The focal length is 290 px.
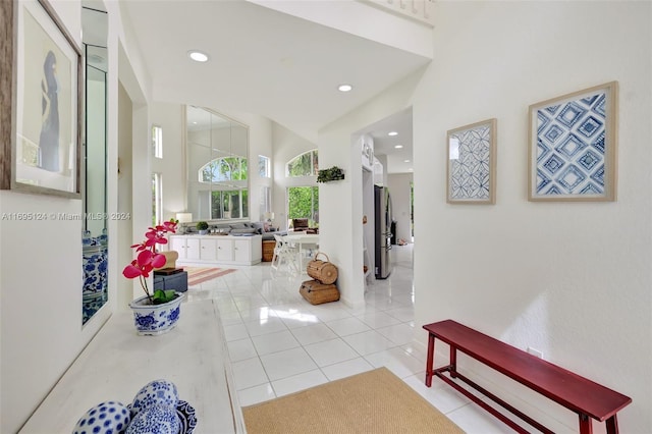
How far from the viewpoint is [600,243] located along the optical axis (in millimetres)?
1513

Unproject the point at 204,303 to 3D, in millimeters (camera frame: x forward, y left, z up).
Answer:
(1721, 734, -519)

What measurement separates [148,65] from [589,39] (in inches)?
128

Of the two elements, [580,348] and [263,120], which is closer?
[580,348]

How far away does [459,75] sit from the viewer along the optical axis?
2.26 meters

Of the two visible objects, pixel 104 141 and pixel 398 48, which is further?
pixel 398 48

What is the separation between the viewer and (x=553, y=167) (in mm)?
1687

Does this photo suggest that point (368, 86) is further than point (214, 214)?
No

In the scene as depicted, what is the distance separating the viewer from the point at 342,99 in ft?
11.1

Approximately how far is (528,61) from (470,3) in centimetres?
74

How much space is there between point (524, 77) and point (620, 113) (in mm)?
598

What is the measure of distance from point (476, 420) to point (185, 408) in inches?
75.5

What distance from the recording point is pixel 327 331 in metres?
3.19

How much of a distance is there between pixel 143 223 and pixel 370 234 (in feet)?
11.3

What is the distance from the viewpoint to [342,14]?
2.08 m

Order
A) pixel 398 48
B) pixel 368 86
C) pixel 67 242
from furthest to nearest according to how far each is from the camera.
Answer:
1. pixel 368 86
2. pixel 398 48
3. pixel 67 242

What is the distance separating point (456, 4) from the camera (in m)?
2.28

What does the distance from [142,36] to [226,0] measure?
32.9 inches

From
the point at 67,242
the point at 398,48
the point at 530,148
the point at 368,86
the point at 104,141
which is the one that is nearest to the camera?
the point at 67,242

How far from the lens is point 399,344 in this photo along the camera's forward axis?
9.39 feet

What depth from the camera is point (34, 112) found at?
0.77 metres

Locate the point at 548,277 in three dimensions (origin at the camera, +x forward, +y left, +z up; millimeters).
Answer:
(1738, -1355, -369)

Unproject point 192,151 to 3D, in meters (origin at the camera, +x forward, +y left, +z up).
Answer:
(8.55, 4.01, 1.97)
